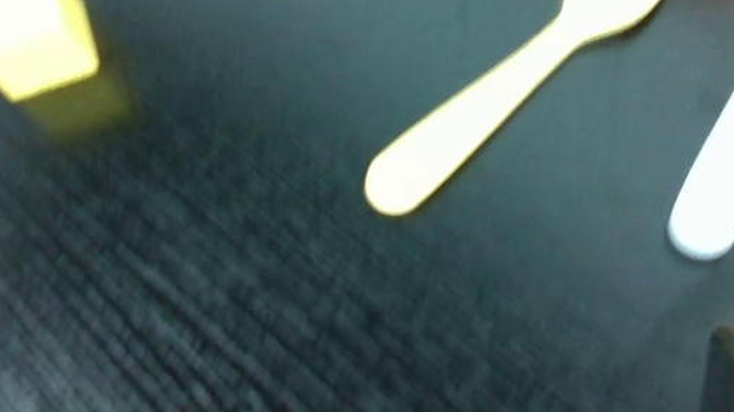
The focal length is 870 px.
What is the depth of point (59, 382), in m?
0.293
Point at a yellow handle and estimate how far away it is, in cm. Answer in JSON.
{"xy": [419, 160], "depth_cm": 32.0}
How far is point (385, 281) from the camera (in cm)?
30.2
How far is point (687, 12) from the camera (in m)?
0.348
